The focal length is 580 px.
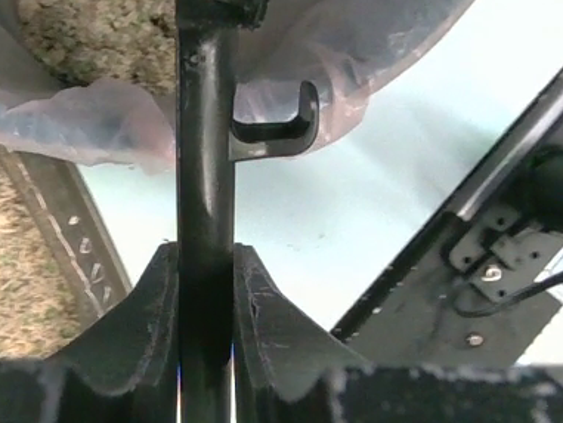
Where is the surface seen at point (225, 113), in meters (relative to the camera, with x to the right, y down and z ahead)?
(-0.011, -0.019, 0.111)

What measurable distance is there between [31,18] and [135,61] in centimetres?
6.8

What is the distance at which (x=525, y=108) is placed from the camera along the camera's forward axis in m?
0.47

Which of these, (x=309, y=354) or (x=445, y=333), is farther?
(x=445, y=333)

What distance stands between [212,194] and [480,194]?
39.0cm

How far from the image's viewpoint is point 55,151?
148mm

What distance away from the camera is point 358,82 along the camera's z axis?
16.0cm

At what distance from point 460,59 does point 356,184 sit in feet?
0.41

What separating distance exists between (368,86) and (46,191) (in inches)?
9.12

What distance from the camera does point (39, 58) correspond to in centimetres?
32.7

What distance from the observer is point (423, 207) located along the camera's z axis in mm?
463

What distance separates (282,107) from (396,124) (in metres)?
0.31

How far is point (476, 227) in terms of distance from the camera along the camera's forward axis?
1.518ft

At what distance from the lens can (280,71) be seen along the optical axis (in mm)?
176

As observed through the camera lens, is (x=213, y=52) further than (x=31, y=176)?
No

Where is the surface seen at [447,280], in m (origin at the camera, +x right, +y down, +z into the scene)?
(0.128, 0.053, 0.470)

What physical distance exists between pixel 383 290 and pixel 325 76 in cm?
32.5

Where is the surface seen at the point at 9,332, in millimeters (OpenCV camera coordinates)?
(-195, 87, 401)

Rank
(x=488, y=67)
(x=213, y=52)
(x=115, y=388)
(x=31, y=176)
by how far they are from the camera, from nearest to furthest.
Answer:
1. (x=115, y=388)
2. (x=213, y=52)
3. (x=31, y=176)
4. (x=488, y=67)

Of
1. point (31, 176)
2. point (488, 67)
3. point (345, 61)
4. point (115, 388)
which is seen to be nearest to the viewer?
point (115, 388)

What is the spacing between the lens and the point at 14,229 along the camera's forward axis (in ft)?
1.28

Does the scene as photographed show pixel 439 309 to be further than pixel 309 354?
Yes

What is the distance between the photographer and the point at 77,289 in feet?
1.12
